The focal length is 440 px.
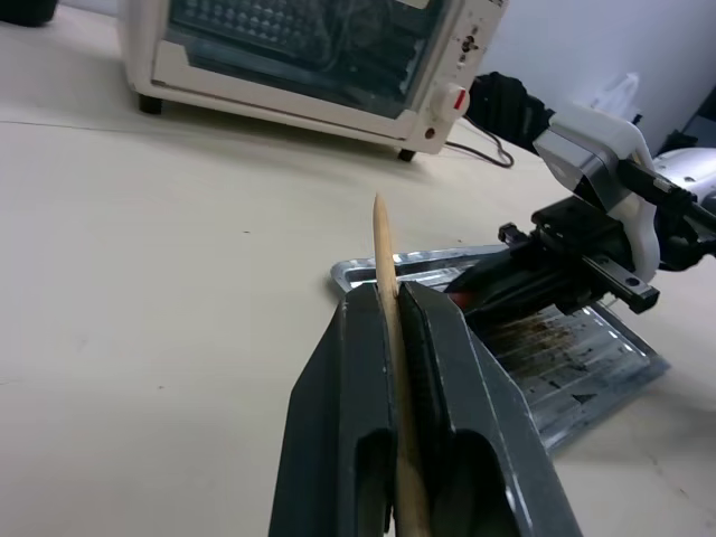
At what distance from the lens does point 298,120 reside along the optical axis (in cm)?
40.6

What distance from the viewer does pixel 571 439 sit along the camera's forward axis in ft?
0.714

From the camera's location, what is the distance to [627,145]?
0.683ft

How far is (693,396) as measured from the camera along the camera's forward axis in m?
0.307

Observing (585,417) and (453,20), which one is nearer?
(585,417)

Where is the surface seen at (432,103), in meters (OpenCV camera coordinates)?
(0.083, -0.174, 0.457)

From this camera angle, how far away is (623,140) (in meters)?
0.207

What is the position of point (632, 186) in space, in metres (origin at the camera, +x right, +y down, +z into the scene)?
(0.139, -0.042, 0.215)

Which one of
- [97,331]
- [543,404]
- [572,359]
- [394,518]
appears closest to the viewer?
[394,518]

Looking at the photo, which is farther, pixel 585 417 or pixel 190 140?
pixel 190 140

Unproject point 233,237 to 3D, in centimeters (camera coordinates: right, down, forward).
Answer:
(-7.1, -1.9, 26.1)

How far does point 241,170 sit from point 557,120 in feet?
0.753

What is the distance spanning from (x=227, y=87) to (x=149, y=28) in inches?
2.70

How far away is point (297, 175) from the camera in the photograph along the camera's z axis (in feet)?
1.255

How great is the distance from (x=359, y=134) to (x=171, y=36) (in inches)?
7.31

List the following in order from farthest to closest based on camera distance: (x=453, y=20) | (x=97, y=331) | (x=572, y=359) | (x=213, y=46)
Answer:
(x=453, y=20) → (x=213, y=46) → (x=572, y=359) → (x=97, y=331)

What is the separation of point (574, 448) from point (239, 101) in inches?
13.89

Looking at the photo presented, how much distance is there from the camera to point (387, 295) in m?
0.097

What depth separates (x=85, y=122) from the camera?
12.75 inches

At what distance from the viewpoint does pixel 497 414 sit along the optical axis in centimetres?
6.1

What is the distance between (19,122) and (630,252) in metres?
0.394

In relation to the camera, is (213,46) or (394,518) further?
(213,46)
